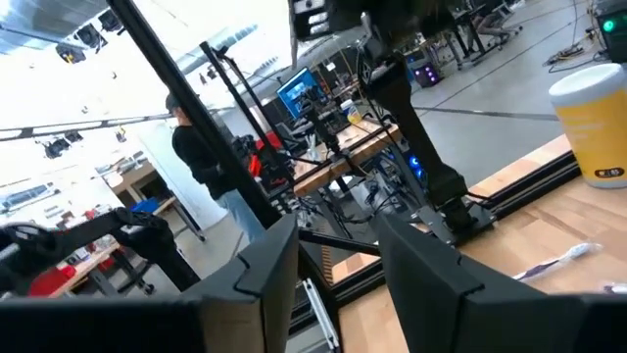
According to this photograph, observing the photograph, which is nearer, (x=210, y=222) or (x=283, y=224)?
(x=283, y=224)

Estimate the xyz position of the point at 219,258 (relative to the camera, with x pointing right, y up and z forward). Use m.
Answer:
(-1.254, -1.150, 4.318)

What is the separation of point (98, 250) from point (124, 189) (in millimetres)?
1735

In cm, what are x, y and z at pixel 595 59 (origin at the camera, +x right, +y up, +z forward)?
(286.3, 115.4, 318.6)

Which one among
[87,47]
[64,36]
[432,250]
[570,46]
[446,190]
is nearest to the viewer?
[432,250]

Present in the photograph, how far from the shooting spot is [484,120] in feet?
11.537

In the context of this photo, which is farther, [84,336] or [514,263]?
[514,263]

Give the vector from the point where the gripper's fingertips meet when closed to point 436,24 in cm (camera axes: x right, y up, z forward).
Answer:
(13.9, 19.8, 27.0)

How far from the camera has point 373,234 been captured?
215.3 centimetres

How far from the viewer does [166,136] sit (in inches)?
202.90

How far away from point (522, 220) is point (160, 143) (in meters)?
5.372

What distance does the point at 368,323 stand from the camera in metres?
0.651

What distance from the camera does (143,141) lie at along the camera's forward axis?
16.580ft

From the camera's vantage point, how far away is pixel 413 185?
7.281ft

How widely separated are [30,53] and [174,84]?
2672 mm

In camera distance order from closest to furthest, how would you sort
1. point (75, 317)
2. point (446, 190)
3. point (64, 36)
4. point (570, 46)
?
point (75, 317) < point (446, 190) < point (64, 36) < point (570, 46)

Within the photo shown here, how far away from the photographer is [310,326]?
2.431 ft

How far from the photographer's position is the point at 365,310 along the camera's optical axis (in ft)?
2.255

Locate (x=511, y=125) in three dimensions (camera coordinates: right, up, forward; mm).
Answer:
(1942, 473, 3065)

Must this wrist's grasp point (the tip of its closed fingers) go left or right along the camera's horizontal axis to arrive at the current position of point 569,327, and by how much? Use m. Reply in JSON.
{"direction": "right", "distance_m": 0.021}

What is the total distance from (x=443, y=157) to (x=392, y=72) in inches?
116.17

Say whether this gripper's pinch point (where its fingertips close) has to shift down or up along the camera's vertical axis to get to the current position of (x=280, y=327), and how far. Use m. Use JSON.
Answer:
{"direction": "down", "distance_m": 0.018}

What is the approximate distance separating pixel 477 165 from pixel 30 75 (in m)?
4.383

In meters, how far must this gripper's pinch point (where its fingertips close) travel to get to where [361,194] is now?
3.025

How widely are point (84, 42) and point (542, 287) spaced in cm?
392.6

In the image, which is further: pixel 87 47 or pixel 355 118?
pixel 87 47

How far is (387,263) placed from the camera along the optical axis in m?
0.097
